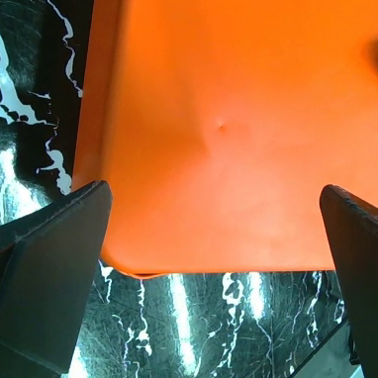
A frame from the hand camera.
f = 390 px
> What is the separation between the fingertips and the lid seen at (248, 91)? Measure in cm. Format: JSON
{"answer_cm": 6.2}
